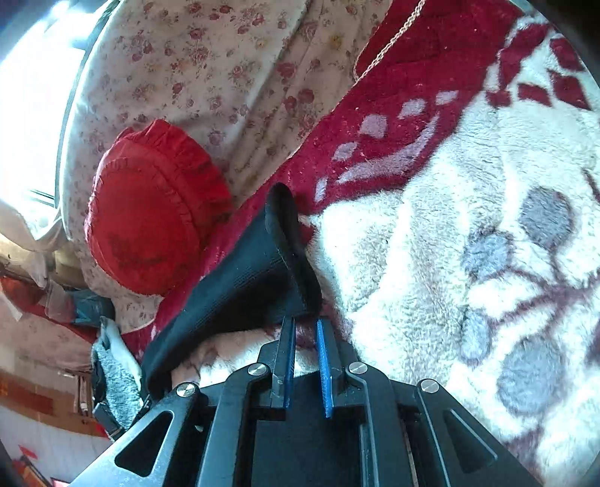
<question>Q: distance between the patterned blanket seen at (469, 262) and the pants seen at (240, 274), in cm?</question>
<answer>Best guess: 13.5 centimetres.</answer>
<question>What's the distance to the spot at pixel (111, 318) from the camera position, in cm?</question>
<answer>Approximately 76.2 centimetres.</answer>
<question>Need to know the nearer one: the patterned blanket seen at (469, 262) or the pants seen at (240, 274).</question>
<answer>The patterned blanket is closer to the camera.</answer>
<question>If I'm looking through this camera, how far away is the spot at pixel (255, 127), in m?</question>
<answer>It's roughly 0.296 metres from the lens.</answer>
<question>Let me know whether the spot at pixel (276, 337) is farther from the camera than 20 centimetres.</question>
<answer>no</answer>
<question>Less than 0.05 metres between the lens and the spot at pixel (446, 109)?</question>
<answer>no</answer>
